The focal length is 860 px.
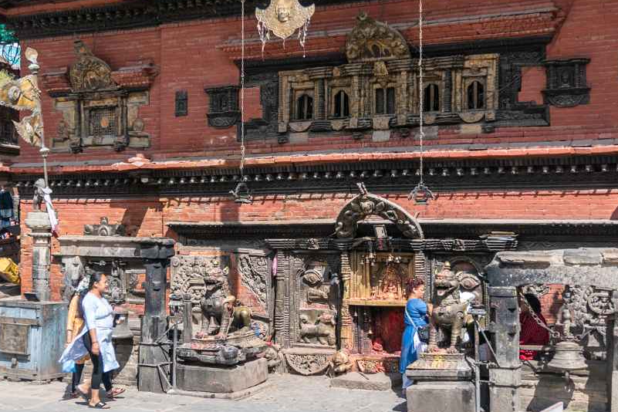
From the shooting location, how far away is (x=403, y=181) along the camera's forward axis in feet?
50.8

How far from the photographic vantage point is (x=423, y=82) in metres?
15.7

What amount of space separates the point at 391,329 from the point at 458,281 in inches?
65.3

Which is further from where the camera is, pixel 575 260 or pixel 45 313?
pixel 45 313

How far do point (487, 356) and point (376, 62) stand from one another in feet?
20.1

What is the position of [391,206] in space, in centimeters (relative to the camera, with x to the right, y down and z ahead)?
(141, 1, 1470)

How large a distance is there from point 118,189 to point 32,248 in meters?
2.18

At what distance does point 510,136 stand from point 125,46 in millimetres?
8560

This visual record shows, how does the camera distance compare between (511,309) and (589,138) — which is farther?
(589,138)

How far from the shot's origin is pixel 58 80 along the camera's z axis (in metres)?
19.2

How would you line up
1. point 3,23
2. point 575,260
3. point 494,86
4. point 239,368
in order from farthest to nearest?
point 3,23 > point 494,86 > point 239,368 > point 575,260

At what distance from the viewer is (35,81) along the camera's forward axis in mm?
18093

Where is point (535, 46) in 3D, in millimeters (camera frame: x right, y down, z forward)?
(3863, -2724, 14790)

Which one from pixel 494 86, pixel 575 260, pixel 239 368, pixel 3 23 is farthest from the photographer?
pixel 3 23

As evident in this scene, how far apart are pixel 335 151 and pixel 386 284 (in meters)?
2.74

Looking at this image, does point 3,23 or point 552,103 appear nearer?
point 552,103

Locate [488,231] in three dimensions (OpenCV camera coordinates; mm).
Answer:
(3047, 439, 14642)

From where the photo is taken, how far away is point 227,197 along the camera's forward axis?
17.0m

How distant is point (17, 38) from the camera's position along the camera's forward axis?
19772 mm

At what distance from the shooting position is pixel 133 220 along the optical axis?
18272mm

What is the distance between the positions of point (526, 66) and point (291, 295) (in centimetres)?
580

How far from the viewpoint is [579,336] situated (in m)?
12.3

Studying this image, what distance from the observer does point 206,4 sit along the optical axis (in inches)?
682
